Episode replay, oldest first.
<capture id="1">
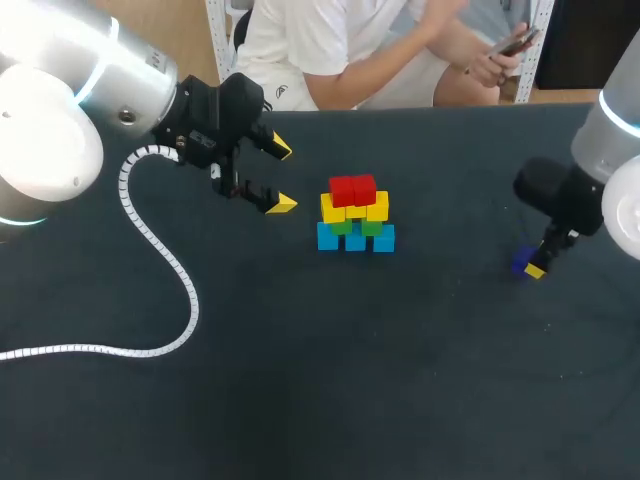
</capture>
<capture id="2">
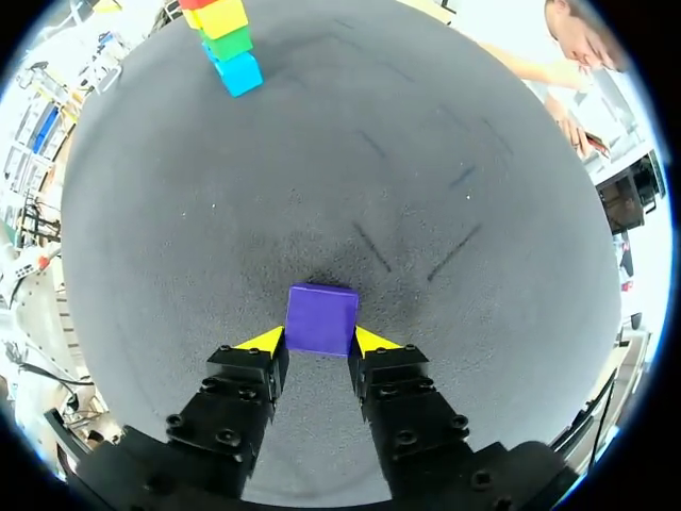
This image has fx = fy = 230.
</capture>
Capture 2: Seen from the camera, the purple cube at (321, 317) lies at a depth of 9cm.
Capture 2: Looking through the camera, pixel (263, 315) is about 12cm away.
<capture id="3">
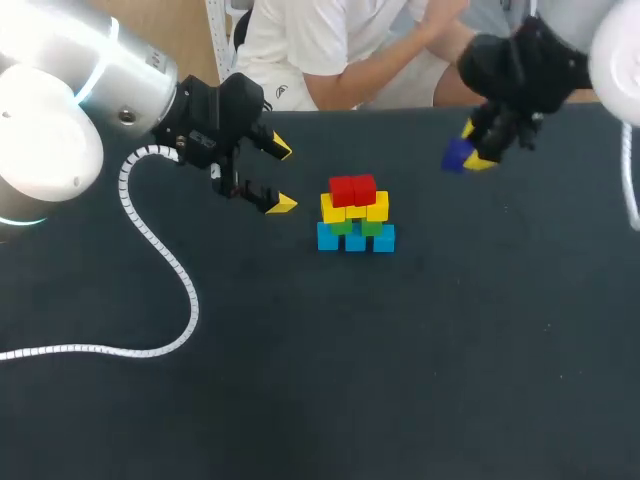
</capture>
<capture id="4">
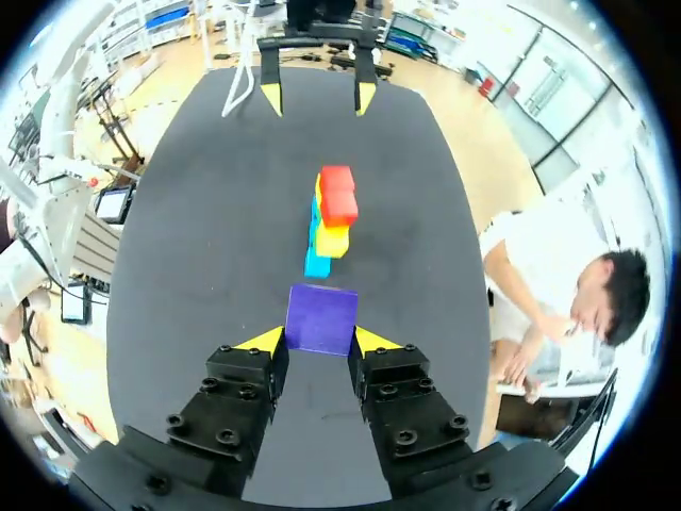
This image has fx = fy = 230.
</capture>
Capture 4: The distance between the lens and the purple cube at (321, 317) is 9cm.
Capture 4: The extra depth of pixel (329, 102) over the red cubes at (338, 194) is 23cm.
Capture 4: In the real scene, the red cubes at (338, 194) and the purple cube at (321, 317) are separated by 16cm, point to point.
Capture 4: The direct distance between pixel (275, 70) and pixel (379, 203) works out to 27cm.
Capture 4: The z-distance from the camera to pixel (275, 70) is 18cm.
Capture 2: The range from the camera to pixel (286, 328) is 9cm.
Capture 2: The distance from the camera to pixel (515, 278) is 12cm.
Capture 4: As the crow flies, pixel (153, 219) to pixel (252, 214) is 18cm.
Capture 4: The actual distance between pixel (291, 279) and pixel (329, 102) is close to 41cm.
